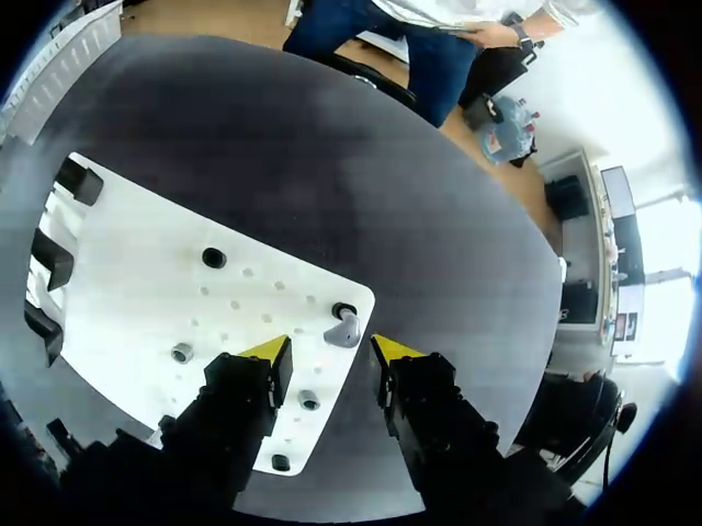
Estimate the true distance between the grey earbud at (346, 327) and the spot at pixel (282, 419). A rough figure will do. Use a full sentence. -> The distance of the grey earbud at (346, 327) from the spot at pixel (282, 419) is about 81 mm.
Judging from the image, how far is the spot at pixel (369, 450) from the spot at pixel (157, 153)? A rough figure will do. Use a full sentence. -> The direct distance between the spot at pixel (369, 450) and the spot at pixel (157, 153) works out to 281 mm.
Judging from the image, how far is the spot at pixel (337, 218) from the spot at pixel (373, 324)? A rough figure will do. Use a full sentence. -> The estimated distance from the spot at pixel (373, 324) to the spot at pixel (337, 218) is 75 mm.
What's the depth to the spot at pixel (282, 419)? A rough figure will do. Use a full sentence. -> From where the picture was taken, the spot at pixel (282, 419) is about 119 mm away.
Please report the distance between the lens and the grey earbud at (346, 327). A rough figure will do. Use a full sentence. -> Seen from the camera, the grey earbud at (346, 327) lies at a depth of 110 mm.
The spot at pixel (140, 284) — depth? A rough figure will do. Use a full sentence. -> The range from the camera to the spot at pixel (140, 284) is 104 mm.
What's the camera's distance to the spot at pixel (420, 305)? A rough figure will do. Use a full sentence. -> The depth at the spot at pixel (420, 305) is 164 mm.
